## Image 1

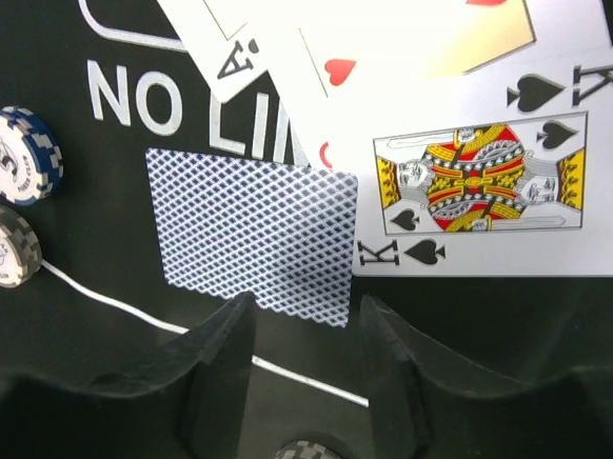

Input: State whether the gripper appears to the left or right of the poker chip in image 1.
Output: Right.
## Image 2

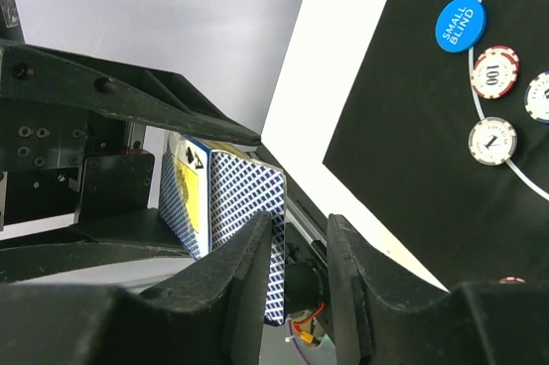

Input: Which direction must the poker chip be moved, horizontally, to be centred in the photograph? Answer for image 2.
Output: Left.
